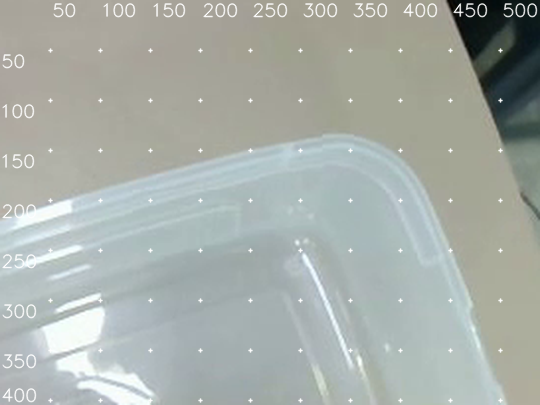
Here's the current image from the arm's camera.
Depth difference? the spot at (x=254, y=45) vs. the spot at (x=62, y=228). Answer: about 13.7 cm
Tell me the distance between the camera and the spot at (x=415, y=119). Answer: about 40.9 cm
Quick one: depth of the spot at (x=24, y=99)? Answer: about 37.4 cm
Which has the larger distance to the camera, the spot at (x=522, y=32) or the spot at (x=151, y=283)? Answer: the spot at (x=522, y=32)
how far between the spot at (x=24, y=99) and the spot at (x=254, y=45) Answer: about 13.1 cm
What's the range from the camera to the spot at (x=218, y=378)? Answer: about 35.5 cm
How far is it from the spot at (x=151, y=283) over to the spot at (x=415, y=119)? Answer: about 17.7 cm
